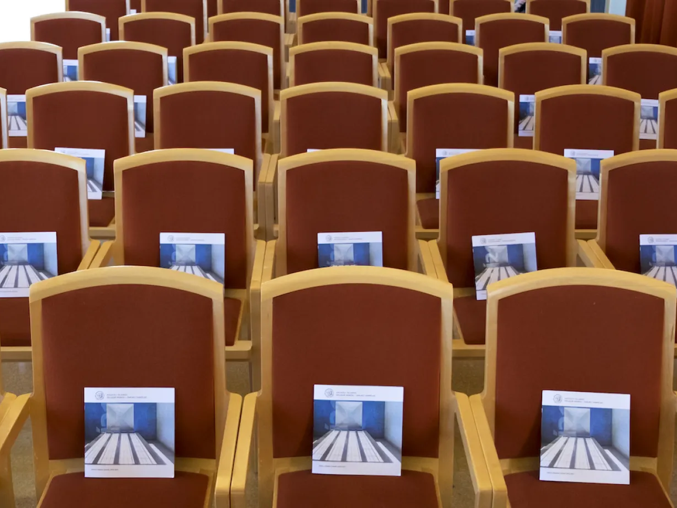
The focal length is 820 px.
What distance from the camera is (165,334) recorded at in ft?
6.74

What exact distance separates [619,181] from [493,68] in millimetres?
2235

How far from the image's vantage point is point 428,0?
544 cm

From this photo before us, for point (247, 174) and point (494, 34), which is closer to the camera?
point (247, 174)

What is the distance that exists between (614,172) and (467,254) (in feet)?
1.94

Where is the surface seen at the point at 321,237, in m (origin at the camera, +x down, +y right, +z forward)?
(-0.05, -0.06, 2.76)

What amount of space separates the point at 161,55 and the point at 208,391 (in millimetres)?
2526

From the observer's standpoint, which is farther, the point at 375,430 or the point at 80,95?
the point at 80,95

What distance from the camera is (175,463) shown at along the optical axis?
2120mm

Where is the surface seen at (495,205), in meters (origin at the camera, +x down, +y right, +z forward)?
(-0.17, 0.55, 2.84)

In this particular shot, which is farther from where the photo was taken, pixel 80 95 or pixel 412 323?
pixel 80 95

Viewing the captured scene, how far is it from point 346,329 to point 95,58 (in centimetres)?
269

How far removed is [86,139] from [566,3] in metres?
3.71

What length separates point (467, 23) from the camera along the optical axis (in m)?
5.58

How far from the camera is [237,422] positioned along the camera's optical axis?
6.64ft

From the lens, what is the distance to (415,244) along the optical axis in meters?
2.89

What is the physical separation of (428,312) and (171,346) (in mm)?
652

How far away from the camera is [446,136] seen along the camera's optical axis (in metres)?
3.45

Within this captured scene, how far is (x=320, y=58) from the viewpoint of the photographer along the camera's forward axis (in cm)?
409

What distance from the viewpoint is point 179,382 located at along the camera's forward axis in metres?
2.07

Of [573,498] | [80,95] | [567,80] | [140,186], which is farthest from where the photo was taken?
[567,80]

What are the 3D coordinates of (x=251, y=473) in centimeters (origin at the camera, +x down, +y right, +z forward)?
(70, -28, 259)

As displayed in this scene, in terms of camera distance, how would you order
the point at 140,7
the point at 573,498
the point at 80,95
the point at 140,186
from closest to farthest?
the point at 573,498
the point at 140,186
the point at 80,95
the point at 140,7
